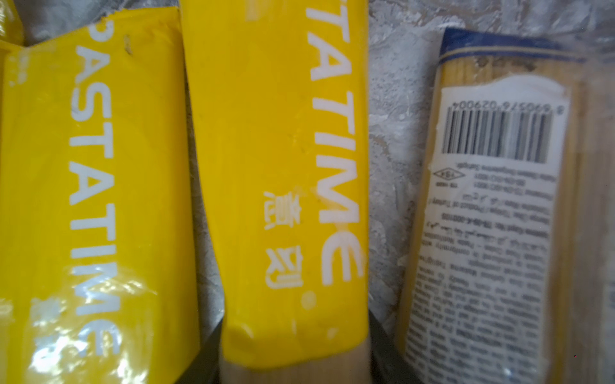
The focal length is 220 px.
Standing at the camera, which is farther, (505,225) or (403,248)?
(403,248)

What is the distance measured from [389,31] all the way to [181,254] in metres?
0.140

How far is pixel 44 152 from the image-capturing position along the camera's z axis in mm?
86

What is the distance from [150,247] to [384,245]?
101 mm

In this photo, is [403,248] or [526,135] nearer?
[526,135]

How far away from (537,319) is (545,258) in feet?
0.062

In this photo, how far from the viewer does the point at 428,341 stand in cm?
7.9

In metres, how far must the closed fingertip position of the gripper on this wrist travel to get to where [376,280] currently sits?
0.042

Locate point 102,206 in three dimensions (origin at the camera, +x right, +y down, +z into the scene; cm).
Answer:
(-7.3, 0.6, 8.2)

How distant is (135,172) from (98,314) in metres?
0.051

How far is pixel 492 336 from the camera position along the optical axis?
0.238 ft

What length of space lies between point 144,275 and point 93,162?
0.046 m

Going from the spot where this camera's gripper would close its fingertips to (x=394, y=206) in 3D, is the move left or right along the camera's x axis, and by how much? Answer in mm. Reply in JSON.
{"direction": "right", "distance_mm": 49}

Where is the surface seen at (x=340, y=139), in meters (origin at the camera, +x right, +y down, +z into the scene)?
(0.015, -0.015, 0.068)

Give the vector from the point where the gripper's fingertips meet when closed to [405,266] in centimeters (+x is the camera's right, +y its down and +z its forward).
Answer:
(5.3, -1.6, 0.5)

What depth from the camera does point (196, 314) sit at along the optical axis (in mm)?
98

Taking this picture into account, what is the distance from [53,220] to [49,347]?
4.3 centimetres

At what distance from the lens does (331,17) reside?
7.3 centimetres

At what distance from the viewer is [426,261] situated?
8.4cm

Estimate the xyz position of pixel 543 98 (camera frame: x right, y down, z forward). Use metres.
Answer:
(0.089, -0.030, 0.076)

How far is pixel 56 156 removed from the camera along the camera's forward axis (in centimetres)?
8.4

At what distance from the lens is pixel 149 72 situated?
9.0 centimetres

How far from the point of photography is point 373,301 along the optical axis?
99mm
